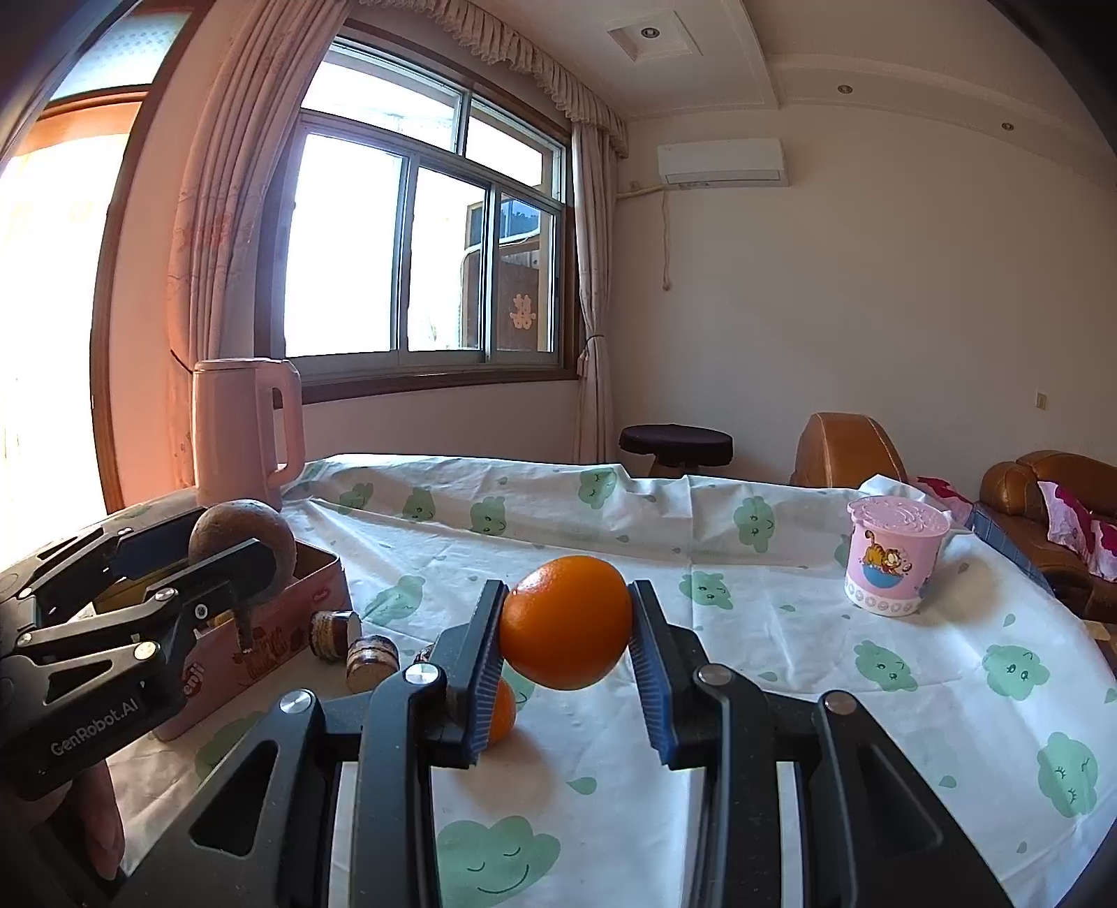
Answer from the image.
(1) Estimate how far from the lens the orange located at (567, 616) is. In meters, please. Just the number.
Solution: 0.096
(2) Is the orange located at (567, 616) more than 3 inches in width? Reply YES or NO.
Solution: NO.
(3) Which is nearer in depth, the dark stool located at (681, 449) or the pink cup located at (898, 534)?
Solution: pink cup
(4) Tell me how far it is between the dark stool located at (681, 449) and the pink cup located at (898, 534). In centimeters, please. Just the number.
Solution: 178.1
